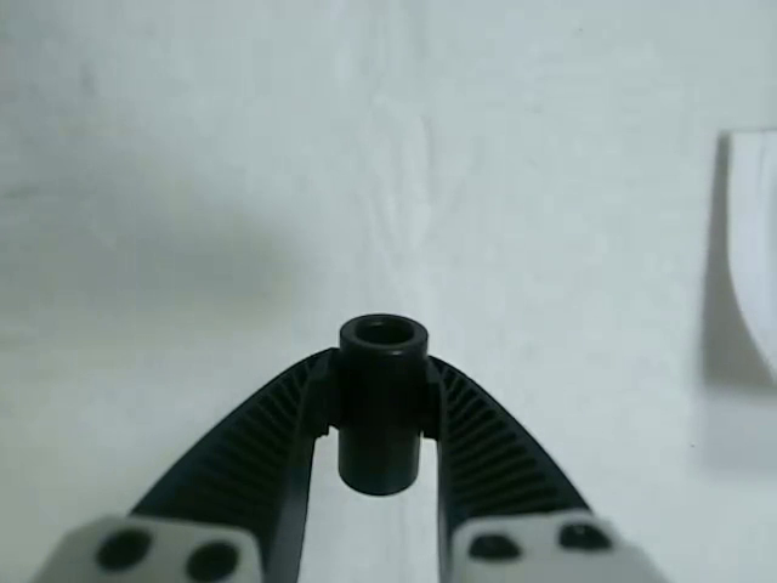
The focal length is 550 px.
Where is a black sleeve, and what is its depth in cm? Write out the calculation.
Pixel: (380, 418)
Edge pixels: (387, 315), (387, 494)
Apparent size = 494 - 315 = 179 px
Real size ~ 4.4 cm
Depth = focal length * real size / apparent size = 550 * 4.4 / 179 = 13.5 cm
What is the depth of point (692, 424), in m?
0.189
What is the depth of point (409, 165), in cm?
17.3
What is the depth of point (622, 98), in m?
0.173
